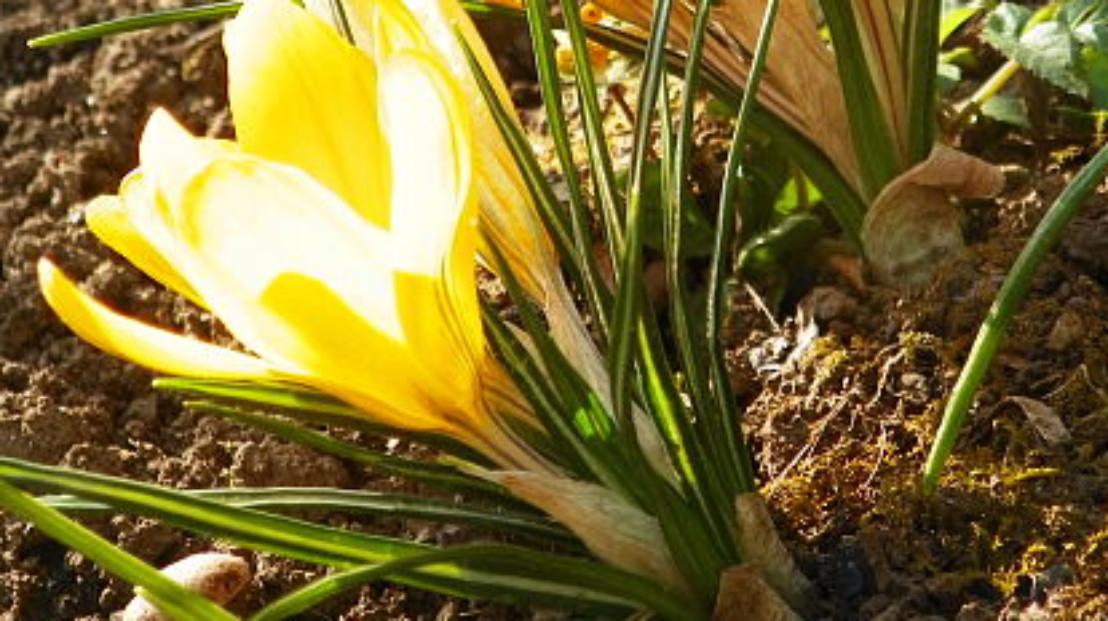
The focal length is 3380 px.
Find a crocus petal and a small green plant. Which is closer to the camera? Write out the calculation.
Crocus petal: pixel (282, 252), depth ≈ 30.2 cm
Small green plant: pixel (1077, 49), depth ≈ 36.3 cm
Comparison: 30.2 < 36.3
Answer: crocus petal
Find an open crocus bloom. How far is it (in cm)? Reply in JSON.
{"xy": [359, 234], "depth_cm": 30.4}
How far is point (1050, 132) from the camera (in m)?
0.383
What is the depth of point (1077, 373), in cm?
34.8
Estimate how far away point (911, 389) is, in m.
0.353
